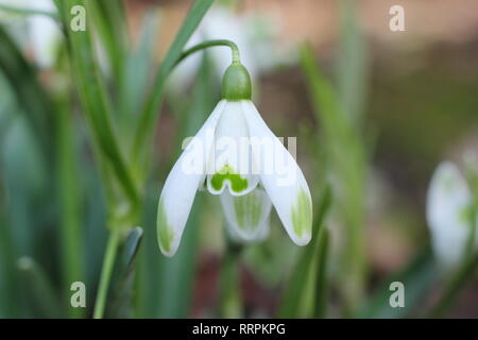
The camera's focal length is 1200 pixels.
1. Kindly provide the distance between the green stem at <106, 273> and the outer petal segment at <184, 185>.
approximately 3.1 centimetres
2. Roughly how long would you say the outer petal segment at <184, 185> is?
approximately 2.1 centimetres
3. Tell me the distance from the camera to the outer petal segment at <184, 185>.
approximately 15.9 centimetres
